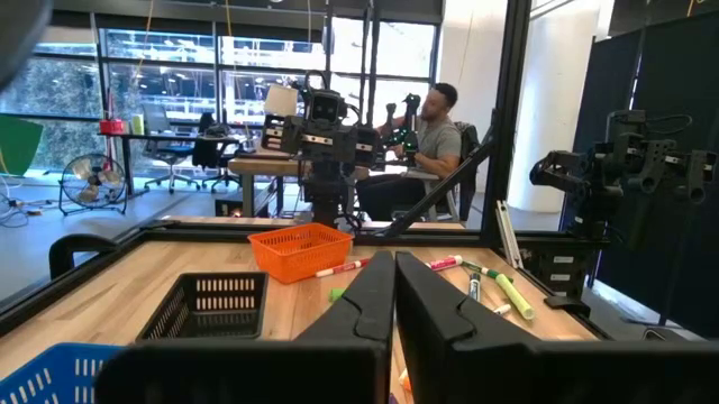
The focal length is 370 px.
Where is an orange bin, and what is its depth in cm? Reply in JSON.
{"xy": [293, 257], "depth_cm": 56.3}
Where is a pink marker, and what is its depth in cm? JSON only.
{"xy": [453, 259], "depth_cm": 67.6}
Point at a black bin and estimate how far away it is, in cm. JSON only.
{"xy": [214, 302], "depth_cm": 48.0}
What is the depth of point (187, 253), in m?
0.681
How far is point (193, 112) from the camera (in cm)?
432.5
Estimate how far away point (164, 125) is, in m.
4.282
